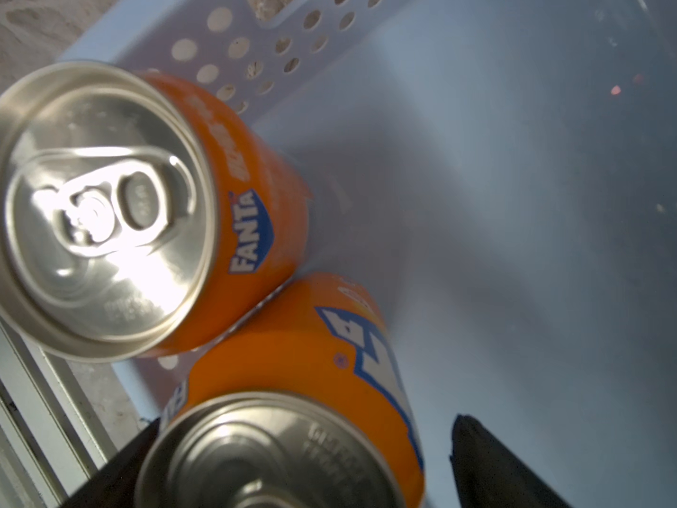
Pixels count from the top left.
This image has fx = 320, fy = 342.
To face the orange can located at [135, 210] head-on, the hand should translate 3.6 cm left and 6.6 cm up.
